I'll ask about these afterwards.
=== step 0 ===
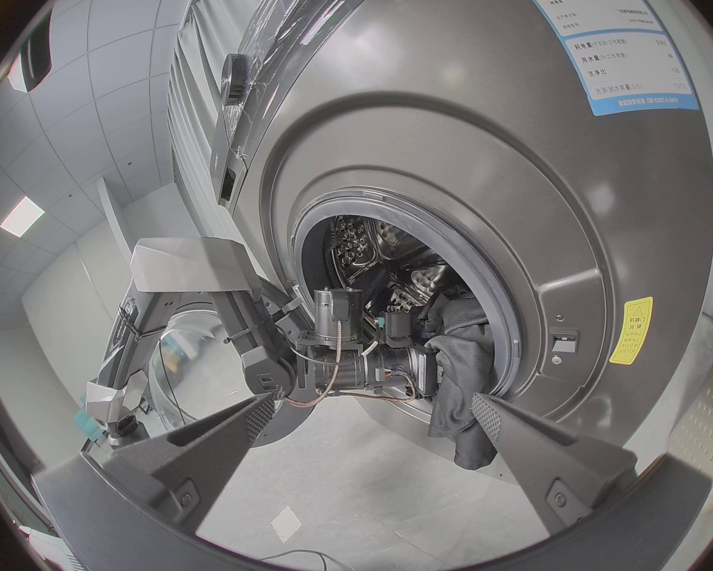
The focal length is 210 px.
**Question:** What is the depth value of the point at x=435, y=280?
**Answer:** 54.3 centimetres

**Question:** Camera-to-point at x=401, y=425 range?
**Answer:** 46.6 centimetres

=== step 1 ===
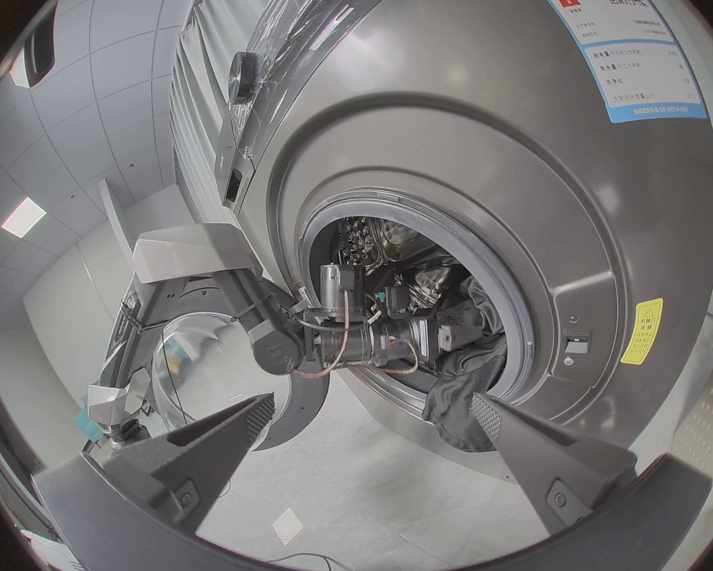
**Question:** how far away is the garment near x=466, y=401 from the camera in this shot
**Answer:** 24.3 centimetres

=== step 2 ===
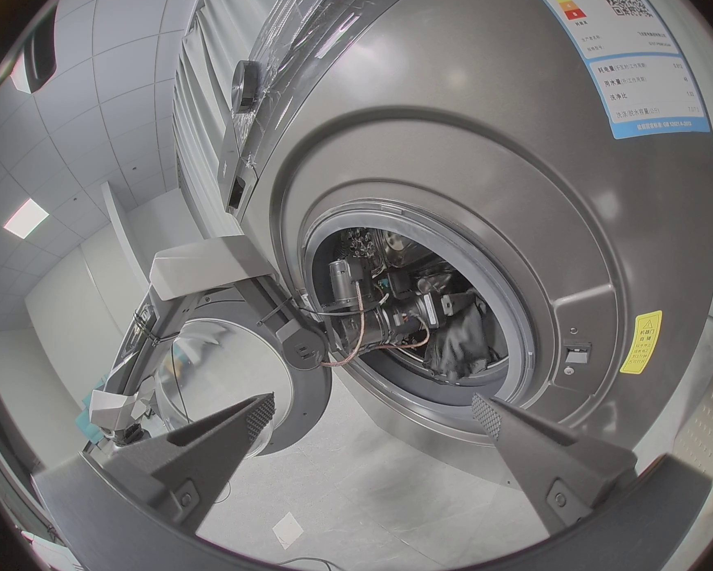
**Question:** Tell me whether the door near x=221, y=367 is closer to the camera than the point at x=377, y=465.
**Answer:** yes

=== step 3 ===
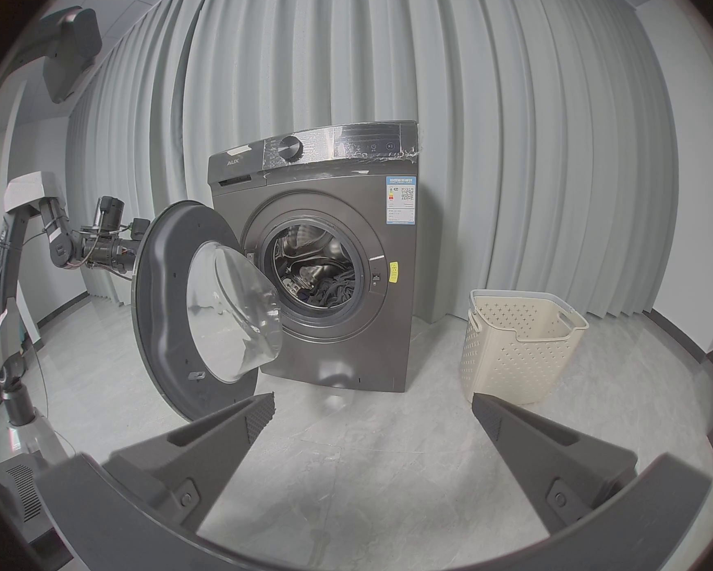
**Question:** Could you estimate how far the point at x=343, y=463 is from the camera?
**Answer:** 50.6 centimetres

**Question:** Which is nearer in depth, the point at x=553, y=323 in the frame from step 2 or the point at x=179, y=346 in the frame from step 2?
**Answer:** the point at x=553, y=323 in the frame from step 2

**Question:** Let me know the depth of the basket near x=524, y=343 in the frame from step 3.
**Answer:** 49.3 centimetres

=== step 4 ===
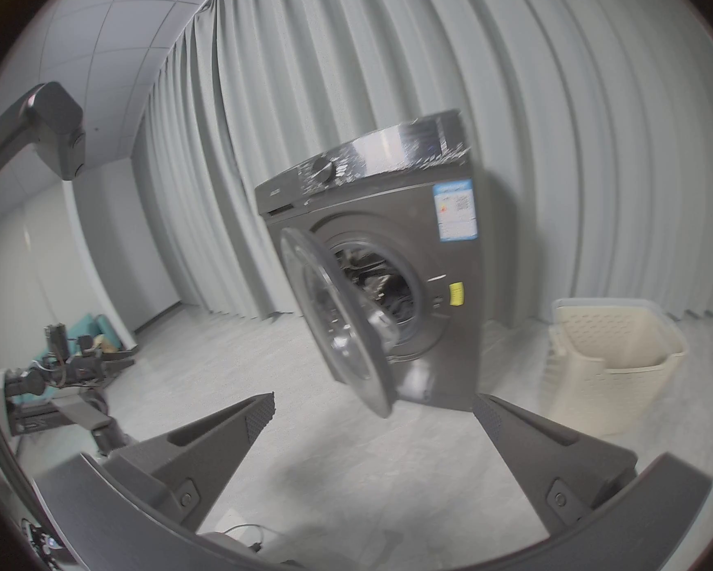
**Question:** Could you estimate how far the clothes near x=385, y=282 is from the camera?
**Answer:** 86.1 centimetres

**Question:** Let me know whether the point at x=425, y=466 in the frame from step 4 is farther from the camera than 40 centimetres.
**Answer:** yes

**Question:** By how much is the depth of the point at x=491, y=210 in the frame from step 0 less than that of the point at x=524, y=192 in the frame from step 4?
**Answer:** 53.8 centimetres

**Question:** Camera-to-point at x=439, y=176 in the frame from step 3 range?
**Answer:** 86.7 centimetres

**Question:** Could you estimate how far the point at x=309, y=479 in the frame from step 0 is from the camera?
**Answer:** 53.1 centimetres

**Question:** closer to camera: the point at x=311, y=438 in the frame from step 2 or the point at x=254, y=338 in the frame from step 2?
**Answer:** the point at x=254, y=338 in the frame from step 2

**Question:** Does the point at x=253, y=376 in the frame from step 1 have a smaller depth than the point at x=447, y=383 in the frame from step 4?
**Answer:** yes

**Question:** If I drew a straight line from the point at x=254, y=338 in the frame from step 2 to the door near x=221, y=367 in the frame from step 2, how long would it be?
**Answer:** 10.6 centimetres

